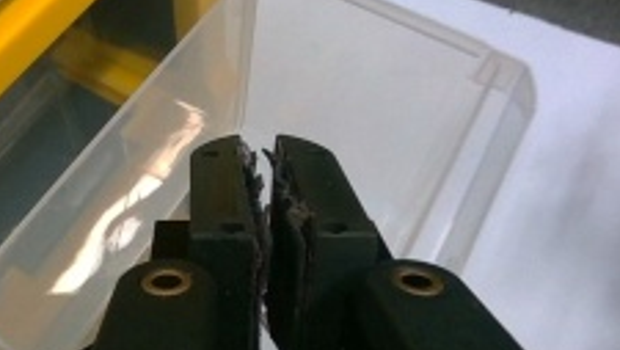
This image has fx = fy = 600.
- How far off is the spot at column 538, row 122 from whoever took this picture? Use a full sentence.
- Seen from the camera, the spot at column 538, row 122 lies at a depth of 40.0 cm.
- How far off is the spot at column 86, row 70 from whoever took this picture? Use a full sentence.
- Seen from the camera, the spot at column 86, row 70 lies at a depth of 23.1 cm.
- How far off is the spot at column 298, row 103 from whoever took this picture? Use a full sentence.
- Seen from the camera, the spot at column 298, row 103 lies at a depth of 20.9 cm.
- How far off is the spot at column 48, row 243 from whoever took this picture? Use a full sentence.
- Seen from the camera, the spot at column 48, row 243 lies at a depth of 12.7 cm.
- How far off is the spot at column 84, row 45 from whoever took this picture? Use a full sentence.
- Seen from the camera, the spot at column 84, row 45 lies at a depth of 23.1 cm.
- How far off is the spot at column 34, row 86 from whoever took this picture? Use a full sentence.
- Seen from the camera, the spot at column 34, row 86 lies at a depth of 23.1 cm.
